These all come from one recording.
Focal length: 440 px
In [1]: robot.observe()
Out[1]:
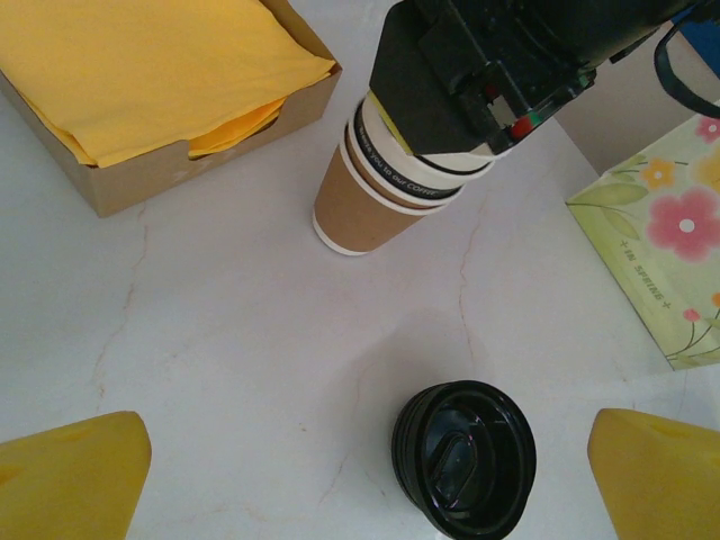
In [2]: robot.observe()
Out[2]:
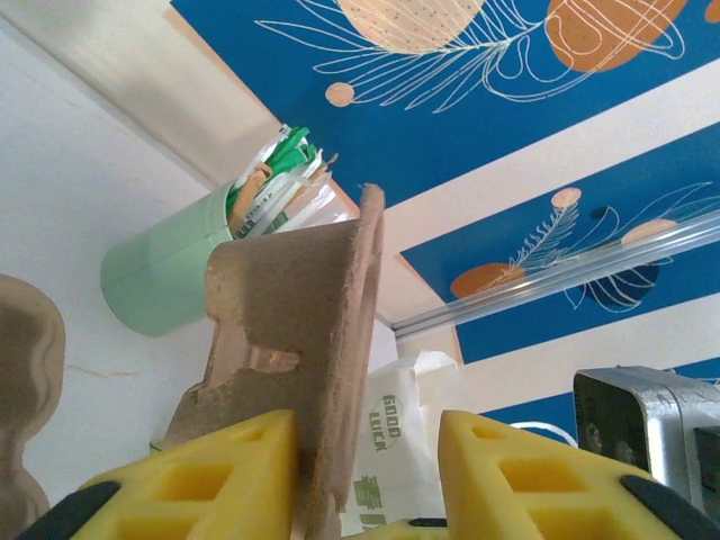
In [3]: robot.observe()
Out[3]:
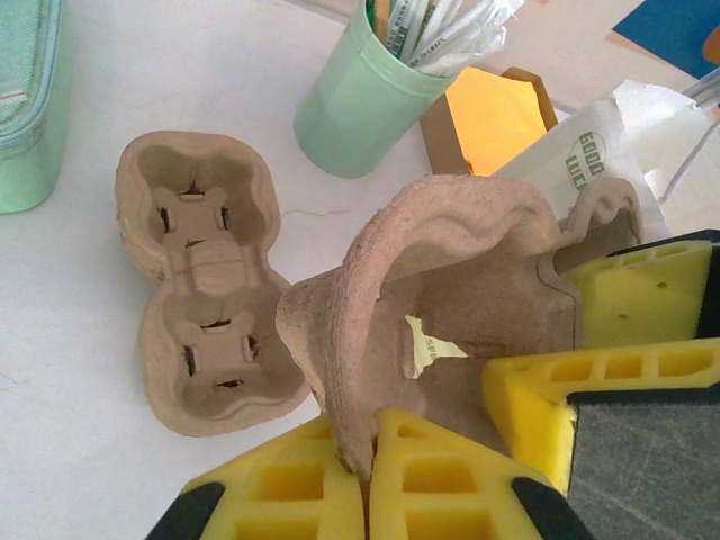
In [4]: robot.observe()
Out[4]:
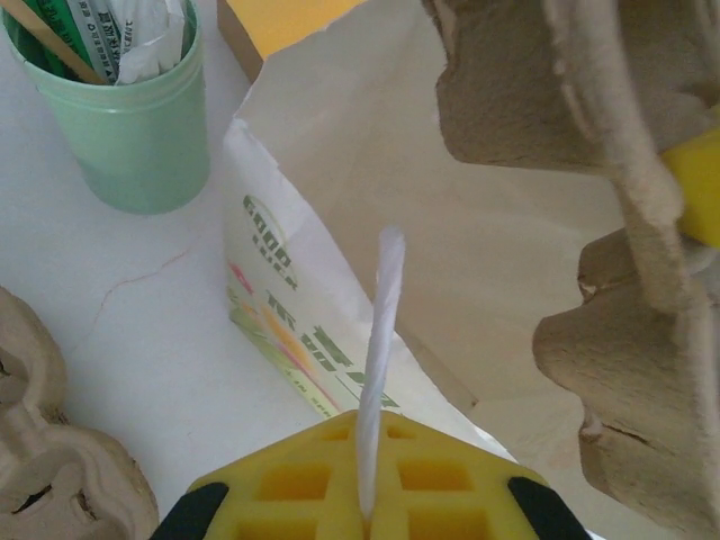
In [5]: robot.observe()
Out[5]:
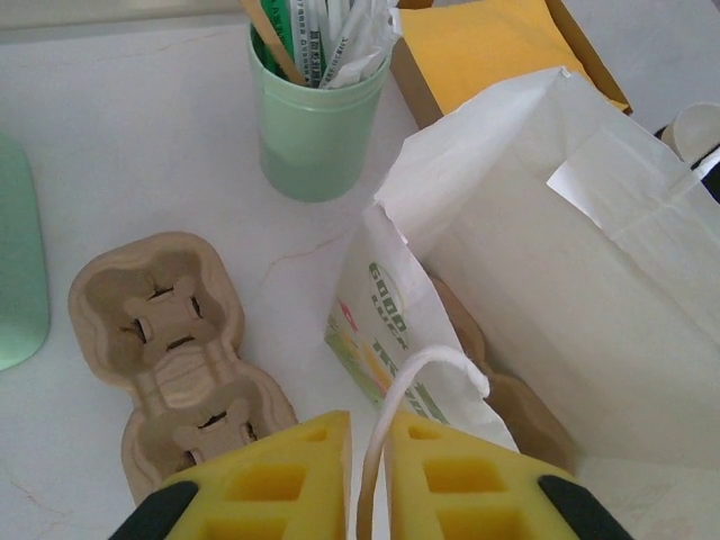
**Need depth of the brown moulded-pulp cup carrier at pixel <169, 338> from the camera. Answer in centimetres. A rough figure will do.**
Approximately 34 centimetres.

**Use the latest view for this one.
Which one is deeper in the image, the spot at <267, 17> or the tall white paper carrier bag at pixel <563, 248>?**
The spot at <267, 17>, by depth.

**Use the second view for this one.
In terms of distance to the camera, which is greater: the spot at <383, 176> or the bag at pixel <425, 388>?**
The spot at <383, 176>, I'd say.

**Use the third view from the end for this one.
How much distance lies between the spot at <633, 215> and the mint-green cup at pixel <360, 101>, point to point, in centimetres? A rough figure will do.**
About 28 centimetres, straight-line.

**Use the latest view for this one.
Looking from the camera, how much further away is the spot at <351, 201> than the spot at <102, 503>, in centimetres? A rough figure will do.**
12 centimetres behind.

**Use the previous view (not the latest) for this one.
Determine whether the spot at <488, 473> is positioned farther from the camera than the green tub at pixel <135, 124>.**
No

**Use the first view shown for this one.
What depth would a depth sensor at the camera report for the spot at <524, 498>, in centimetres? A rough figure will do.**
Around 27 centimetres.

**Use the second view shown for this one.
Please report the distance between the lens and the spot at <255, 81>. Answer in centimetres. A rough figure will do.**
The depth is 53 centimetres.

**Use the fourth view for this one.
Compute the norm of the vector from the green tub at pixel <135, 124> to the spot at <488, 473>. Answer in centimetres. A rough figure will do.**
Around 29 centimetres, point to point.

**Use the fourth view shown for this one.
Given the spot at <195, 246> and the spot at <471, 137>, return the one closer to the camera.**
The spot at <471, 137> is nearer the lens.

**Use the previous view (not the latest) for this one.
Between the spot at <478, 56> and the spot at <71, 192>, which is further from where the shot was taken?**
The spot at <71, 192>, it's more distant.

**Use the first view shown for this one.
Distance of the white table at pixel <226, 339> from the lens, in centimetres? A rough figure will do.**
Around 30 centimetres.

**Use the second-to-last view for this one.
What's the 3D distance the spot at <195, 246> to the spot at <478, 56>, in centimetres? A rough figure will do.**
Estimated: 34 centimetres.

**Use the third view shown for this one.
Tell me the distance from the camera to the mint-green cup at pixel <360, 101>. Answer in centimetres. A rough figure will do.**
That's 39 centimetres.

